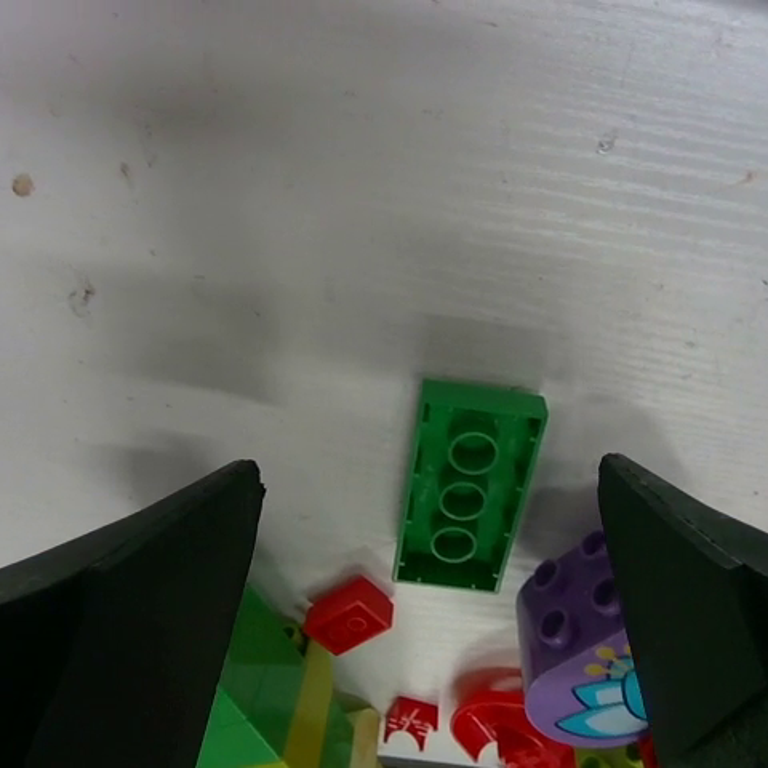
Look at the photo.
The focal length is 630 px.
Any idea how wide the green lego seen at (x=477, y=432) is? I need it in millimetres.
32mm
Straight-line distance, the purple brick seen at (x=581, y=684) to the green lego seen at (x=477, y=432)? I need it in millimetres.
68mm
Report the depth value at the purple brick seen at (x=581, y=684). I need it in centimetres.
15.6cm
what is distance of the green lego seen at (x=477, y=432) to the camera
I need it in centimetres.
15.9cm
